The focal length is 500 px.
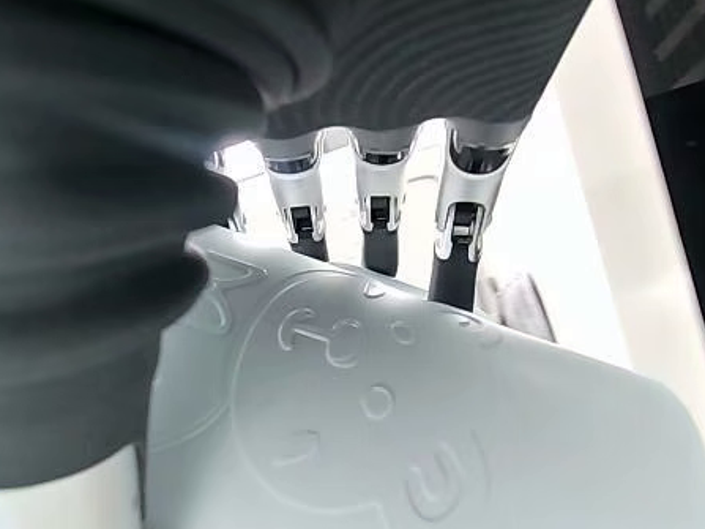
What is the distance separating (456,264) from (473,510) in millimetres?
72

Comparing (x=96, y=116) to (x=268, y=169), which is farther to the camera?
(x=268, y=169)

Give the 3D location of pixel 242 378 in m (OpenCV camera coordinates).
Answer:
(-0.019, 0.020, 0.084)

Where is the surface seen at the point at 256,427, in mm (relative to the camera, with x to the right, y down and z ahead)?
(-16, 27, 81)

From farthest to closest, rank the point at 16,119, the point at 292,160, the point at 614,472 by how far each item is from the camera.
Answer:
the point at 292,160
the point at 614,472
the point at 16,119

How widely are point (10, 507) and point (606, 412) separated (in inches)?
3.76

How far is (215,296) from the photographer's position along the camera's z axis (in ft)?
0.31

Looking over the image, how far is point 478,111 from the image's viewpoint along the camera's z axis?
8.8cm

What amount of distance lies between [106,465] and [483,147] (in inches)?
3.43

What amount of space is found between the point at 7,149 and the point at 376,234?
133 millimetres

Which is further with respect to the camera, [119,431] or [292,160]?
[292,160]

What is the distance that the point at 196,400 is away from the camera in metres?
0.08

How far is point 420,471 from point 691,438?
5.3cm

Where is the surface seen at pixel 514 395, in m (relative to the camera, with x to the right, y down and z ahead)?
(0.030, 0.024, 0.090)

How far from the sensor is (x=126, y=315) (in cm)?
5.8

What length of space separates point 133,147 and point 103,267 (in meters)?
0.01

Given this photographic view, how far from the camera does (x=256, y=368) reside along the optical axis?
0.279 ft

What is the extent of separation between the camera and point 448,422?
8.5 centimetres

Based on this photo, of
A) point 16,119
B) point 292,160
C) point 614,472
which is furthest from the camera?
point 292,160

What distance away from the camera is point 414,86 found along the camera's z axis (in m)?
0.08

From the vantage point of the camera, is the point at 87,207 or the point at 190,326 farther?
the point at 190,326

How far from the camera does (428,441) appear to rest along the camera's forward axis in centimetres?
8.3

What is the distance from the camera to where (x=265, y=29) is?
57 millimetres
